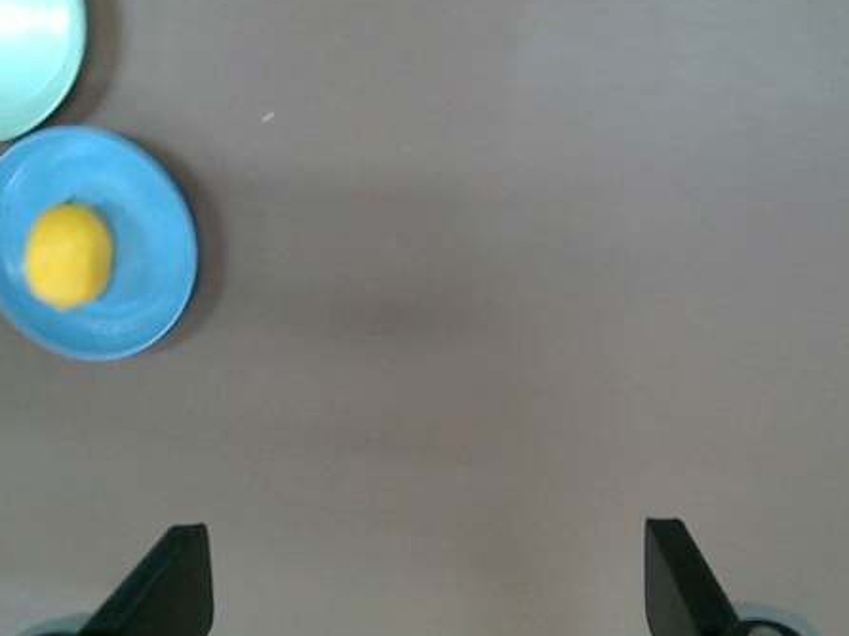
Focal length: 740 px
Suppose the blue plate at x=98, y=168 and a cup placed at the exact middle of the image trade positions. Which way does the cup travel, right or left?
Left

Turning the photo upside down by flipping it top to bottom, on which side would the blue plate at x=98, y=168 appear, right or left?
Left

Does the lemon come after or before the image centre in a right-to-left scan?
After

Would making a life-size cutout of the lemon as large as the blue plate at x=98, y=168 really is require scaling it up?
Yes

